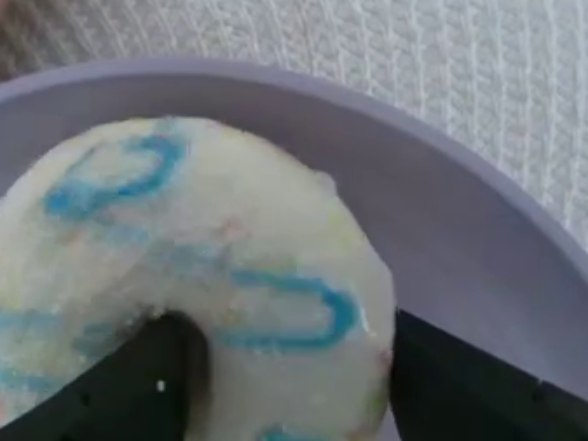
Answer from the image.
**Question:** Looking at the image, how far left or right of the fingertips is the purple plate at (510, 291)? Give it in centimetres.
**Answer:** 4.3 centimetres to the right

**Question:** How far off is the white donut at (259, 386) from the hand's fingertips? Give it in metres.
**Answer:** 0.019 metres

